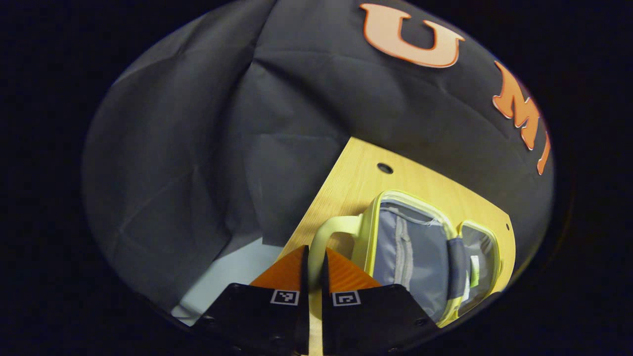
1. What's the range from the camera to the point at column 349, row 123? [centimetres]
52.3
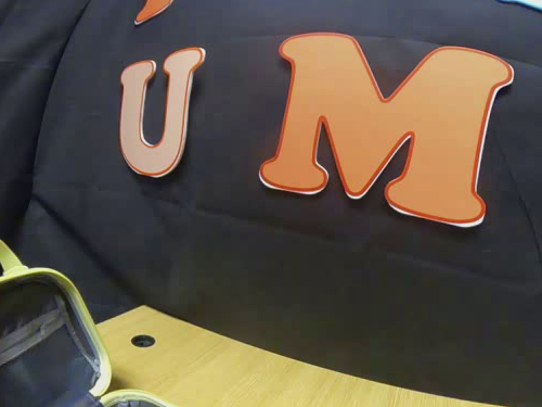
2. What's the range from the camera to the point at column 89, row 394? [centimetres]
37.6
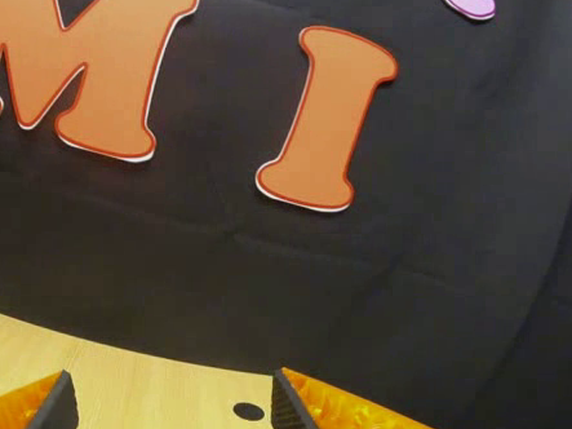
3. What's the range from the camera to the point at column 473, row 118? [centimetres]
66.6
